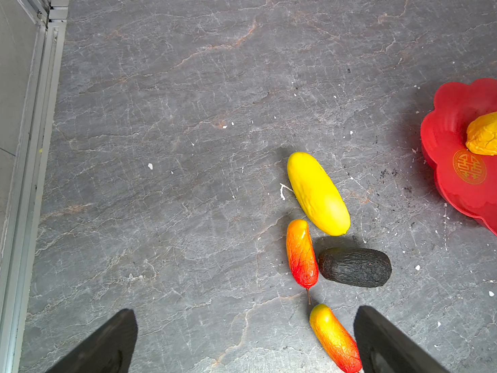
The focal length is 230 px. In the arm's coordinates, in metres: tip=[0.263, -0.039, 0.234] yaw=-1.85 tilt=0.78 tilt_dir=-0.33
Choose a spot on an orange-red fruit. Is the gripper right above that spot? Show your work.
Orange-red fruit: at (302, 260)
Spot straight below the gripper: (234, 292)
Gap right in the image ≈ 0.087 m
Gap up in the image ≈ 0.037 m
Image right, in the arm's axes = (cos(yaw), sin(yaw)) = (cos(-1.85), sin(-1.85)) = (-0.276, -0.961)
Image up, in the arm's axes = (-sin(yaw), cos(yaw)) = (0.961, -0.276)
Move = gap right × image right + gap up × image up = 0.087 × (-0.276, -0.961) + 0.037 × (0.961, -0.276) = (0.012, -0.094) m
Target = tip + move = (0.263, -0.039) + (0.012, -0.094) = (0.275, -0.133) m
Length of the move = √(0.012² + (-0.094)²) = 0.095 m
Lined up (within 0.02 m)? 0.095 ≥ 0.02, so no
